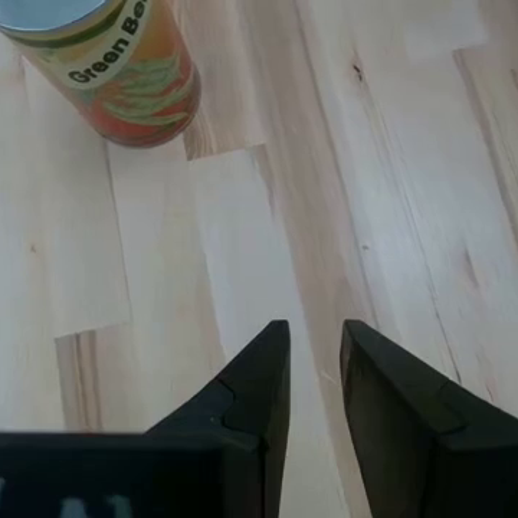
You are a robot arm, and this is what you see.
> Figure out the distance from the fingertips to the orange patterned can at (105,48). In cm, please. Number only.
14.5
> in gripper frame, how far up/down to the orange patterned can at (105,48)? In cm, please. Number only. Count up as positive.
7.0
